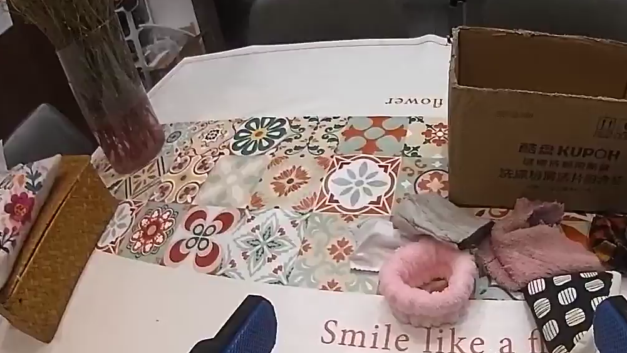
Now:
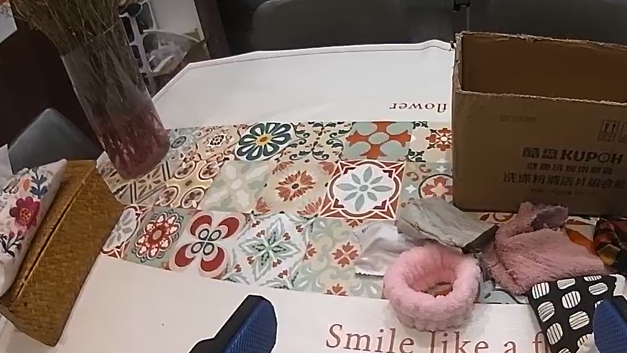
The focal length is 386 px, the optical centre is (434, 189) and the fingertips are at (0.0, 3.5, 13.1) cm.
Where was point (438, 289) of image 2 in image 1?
[433, 285]
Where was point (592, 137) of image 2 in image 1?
[589, 133]
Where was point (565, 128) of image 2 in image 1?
[562, 124]
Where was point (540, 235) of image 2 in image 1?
[536, 231]
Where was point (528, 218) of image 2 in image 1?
[525, 214]
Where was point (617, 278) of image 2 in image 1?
[614, 275]
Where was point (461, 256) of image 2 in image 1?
[456, 252]
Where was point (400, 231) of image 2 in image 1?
[395, 226]
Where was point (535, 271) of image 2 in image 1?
[531, 267]
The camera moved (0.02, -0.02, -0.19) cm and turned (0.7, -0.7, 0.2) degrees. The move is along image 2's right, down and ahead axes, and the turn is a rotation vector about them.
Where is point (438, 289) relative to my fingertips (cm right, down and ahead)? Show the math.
In image 1: (433, 285)
Lens distortion: small
With the camera's turn undone = (433, 285) rotated by (-0.7, 0.7, -0.2) degrees = (438, 290)
Parallax in y = 290 - 289 = 1 px, too small to triangulate
Depth ≈ 35.9 cm
Right of the camera ≈ 0.4 cm
Down from the camera ≈ 9.5 cm
From the fingertips = (right, down, depth) - fingertips = (0.4, 9.5, 35.9) - (0.0, 3.5, 13.1) = (0.4, 6.0, 22.8) cm
Between the fingers? no
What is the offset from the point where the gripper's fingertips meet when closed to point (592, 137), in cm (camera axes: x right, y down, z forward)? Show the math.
In image 1: (589, 133)
Lens distortion: small
With the camera's turn undone = (589, 133) rotated by (-0.7, 0.7, -0.2) degrees = (594, 137)
Parallax in x = 594 - 592 = 2 px, too small to triangulate
Depth ≈ 33.4 cm
Right of the camera ≈ 14.7 cm
Down from the camera ≈ -4.8 cm
From the fingertips = (right, down, depth) - fingertips = (14.7, -4.8, 33.4) - (0.0, 3.5, 13.1) = (14.7, -8.3, 20.3) cm
Between the fingers? no
